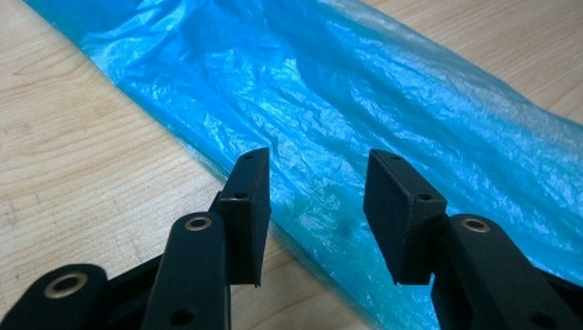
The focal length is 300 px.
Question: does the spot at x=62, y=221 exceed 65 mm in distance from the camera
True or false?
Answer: True.

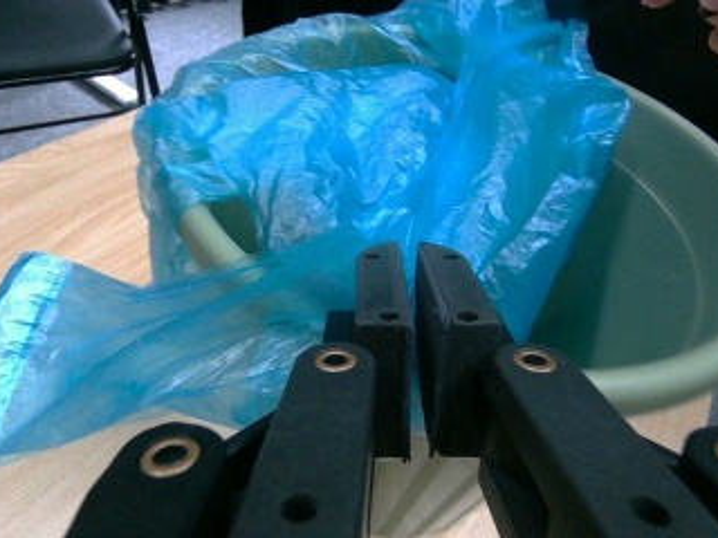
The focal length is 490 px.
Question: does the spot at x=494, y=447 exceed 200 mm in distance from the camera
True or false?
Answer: False.

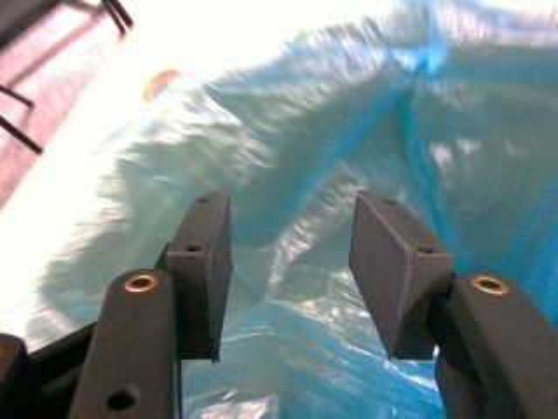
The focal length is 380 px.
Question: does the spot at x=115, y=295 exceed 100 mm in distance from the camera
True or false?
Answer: False.

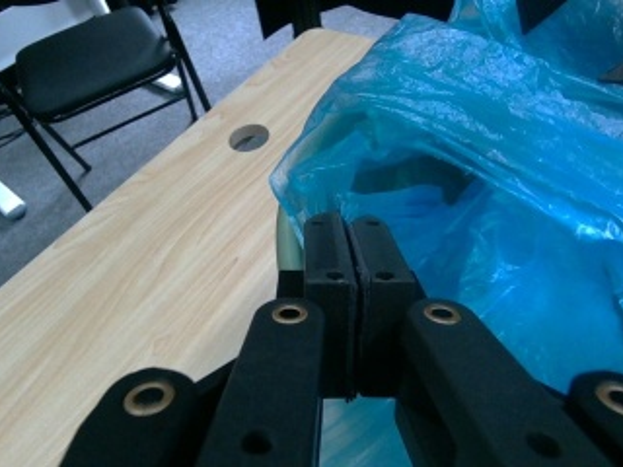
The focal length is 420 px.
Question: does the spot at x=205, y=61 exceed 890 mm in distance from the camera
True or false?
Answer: True.

